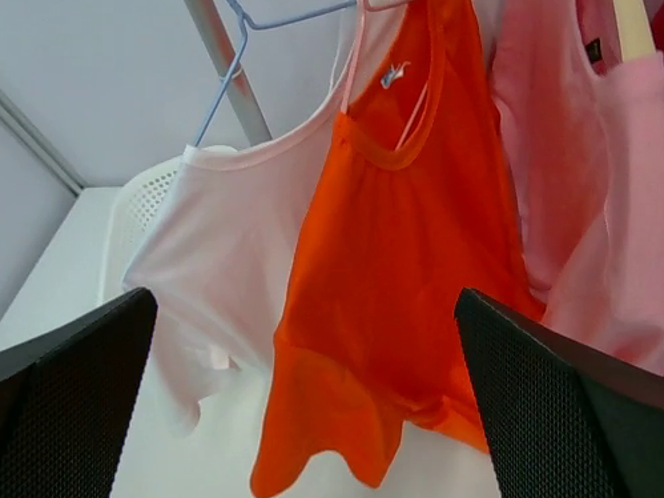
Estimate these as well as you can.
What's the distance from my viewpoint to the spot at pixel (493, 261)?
Approx. 53.7 centimeters
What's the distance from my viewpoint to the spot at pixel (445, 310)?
Approx. 47.7 centimeters
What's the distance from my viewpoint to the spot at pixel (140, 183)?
Approx. 88.1 centimeters
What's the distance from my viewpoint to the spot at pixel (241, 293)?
Approx. 47.7 centimeters
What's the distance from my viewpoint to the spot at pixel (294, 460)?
Approx. 37.3 centimeters
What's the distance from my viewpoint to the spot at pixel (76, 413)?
Approx. 9.9 centimeters
